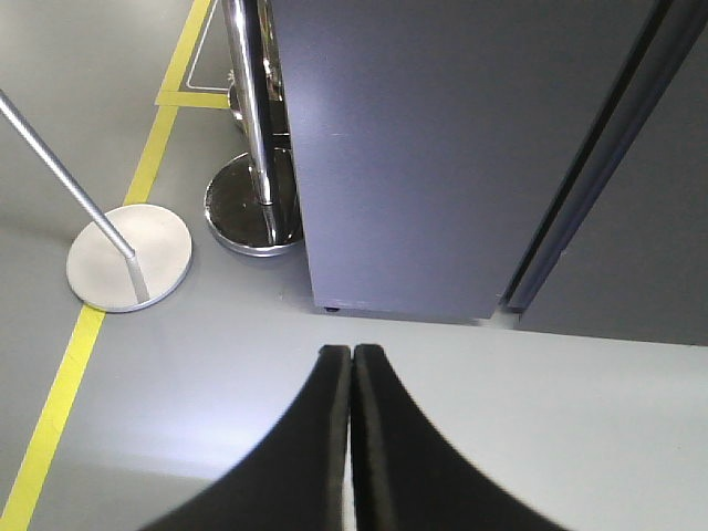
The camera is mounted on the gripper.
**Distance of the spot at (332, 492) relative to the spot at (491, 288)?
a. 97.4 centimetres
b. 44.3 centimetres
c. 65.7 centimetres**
a

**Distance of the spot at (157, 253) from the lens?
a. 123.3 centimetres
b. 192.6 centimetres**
a

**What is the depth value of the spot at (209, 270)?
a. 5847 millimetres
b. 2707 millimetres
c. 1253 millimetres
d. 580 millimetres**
c

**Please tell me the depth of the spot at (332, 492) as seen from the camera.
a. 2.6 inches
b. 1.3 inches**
a

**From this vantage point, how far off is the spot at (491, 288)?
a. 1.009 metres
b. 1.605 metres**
a

